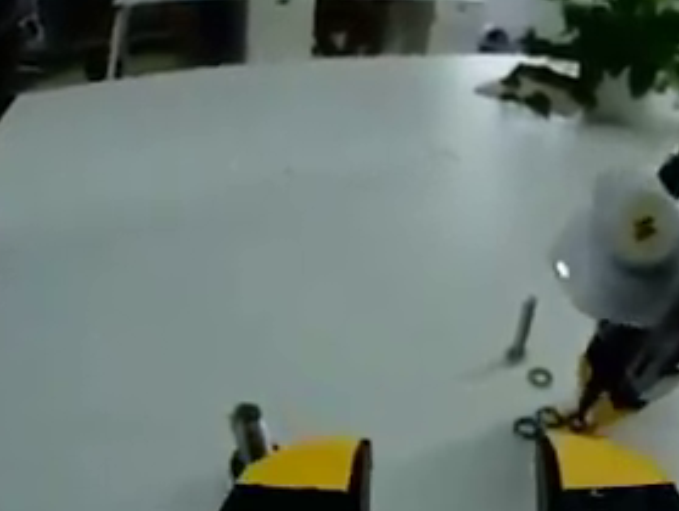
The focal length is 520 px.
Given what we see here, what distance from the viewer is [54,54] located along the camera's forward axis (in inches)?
159.39

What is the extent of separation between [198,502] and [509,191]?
0.52m

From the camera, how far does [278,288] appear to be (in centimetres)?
46.1

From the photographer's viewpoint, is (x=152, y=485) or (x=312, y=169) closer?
(x=152, y=485)

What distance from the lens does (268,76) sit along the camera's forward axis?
41.27 inches

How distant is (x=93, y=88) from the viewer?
0.98 m

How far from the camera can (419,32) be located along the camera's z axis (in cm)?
313.7

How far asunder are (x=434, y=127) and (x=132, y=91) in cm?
61.3

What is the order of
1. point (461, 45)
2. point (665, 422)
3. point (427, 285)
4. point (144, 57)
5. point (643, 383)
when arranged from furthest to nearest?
point (144, 57)
point (461, 45)
point (427, 285)
point (665, 422)
point (643, 383)

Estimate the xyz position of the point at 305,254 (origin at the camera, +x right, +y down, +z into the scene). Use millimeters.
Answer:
(-33, -1, 504)

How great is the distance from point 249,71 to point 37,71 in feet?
12.38

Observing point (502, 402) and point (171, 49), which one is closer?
point (502, 402)

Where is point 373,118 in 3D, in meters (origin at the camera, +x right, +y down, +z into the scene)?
(0.054, -0.231, 0.847)

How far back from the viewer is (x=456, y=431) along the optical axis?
33.1cm

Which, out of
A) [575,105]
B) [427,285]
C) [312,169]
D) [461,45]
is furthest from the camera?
[461,45]

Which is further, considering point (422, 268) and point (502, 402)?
point (422, 268)

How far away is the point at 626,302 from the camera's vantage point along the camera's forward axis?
21.6cm

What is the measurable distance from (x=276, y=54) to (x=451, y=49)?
1197 millimetres

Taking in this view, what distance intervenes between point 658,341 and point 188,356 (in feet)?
1.08

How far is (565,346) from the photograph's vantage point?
39.5cm

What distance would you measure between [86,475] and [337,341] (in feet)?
0.72

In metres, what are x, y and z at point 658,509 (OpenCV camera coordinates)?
(0.052, 0.046, 0.069)

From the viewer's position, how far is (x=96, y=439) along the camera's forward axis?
0.32m
